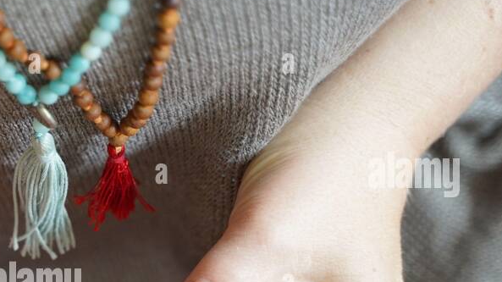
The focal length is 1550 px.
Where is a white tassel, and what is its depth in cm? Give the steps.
Pixel: (41, 200)
Opposite edges: (38, 257), (39, 122)
Size in the image = √((39 − 38)² + (257 − 122)²) = 135 px
Real size ≈ 5.6 cm
Depth = focal length × real size / size in the image = 1550 × 5.6 / 135 = 64.3 cm
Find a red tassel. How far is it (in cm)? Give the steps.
Pixel: (113, 190)
Opposite edges: (95, 230), (126, 149)
Size in the image = √((126 − 95)² + (230 − 149)²) = 87 px
Real size ≈ 3.6 cm
Depth = focal length × real size / size in the image = 1550 × 3.6 / 87 = 64.1 cm
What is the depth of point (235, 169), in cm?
64.2
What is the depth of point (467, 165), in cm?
77.0
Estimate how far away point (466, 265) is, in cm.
75.4
